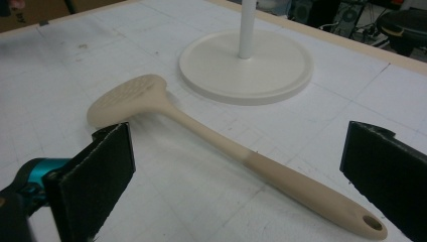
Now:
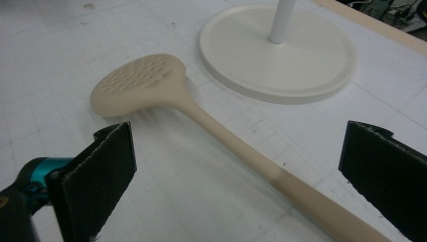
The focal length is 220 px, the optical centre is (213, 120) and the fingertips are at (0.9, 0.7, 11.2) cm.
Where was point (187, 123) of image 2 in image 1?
[172, 128]
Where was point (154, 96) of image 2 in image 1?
[141, 104]
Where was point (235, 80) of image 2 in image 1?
[210, 90]
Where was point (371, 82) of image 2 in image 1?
[328, 81]
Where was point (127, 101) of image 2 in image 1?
[118, 110]
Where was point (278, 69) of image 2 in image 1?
[247, 78]
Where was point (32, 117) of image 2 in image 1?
[36, 138]
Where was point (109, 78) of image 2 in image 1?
[102, 98]
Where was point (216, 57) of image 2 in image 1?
[193, 74]
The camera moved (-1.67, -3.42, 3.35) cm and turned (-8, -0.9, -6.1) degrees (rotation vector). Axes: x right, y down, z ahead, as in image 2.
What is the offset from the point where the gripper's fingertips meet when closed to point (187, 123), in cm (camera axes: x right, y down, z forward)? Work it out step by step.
Match in image 1: (172, 128)
Lens distortion: small
Corrected for the turn = (172, 128) rotated by (8, 0.9, 6.1) degrees = (176, 93)
Shift in y = 93 - 123 = -30 px
Pixels from centre = 93 - 120 = -27 px
Depth = (focal length × move down - pixels from centre × move ahead) / shift = (220 × (-3.42) - (-27) × 3.35) / (-30) = (-752.4 - (-90.45)) / (-30) = -661.95 / (-30) = 22.1 cm
Right of the camera = (x - centre x) × depth / focal length = (187 - 213) × 22.1 / 220 = -2.6 cm
Down from the camera = (y - centre y) × depth / focal length = (123 - 120) × 22.1 / 220 = 0.3 cm
From the fingertips = (right, down, depth) - fingertips = (-2.6, 0.3, 22.1) - (0.9, 0.7, 11.2) = (-3.5, -0.4, 10.9) cm
Would the fingertips close on that exact spot? no
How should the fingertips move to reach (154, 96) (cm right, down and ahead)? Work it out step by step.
Match in image 1: (141, 104)
Lens distortion: small
Corrected for the turn = (141, 104) rotated by (8, 0.9, 6.1) degrees = (147, 65)
Shift in y = 65 - 96 = -31 px
Pixels from centre = 65 - 120 = -55 px
Depth = (focal length × move down - pixels from centre × move ahead) / shift = (220 × (-3.42) - (-55) × 3.35) / (-31) = (-752.4 - (-184.25)) / (-31) = -568.15 / (-31) = 18.3 cm
Right of the camera = (x - centre x) × depth / focal length = (154 - 213) × 18.3 / 220 = -4.9 cm
Down from the camera = (y - centre y) × depth / focal length = (96 - 120) × 18.3 / 220 = -2.0 cm
From the fingertips = (right, down, depth) - fingertips = (-4.9, -2.0, 18.3) - (0.9, 0.7, 11.2) = (-5.8, -2.7, 7.1) cm
Would the fingertips close on that exact spot? no
